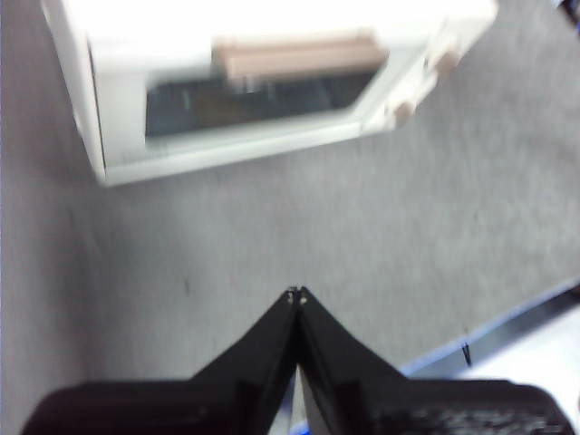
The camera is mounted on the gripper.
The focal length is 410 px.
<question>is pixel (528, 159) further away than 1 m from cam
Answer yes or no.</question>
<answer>No.</answer>
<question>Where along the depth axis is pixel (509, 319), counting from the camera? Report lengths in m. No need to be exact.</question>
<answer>0.51 m.</answer>
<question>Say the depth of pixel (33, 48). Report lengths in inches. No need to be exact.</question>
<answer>17 in.</answer>
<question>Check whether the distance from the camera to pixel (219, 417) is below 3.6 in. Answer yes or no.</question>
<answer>Yes.</answer>
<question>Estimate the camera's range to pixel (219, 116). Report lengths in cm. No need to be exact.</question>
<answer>36 cm.</answer>
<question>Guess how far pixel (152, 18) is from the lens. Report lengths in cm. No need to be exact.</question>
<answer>25 cm.</answer>
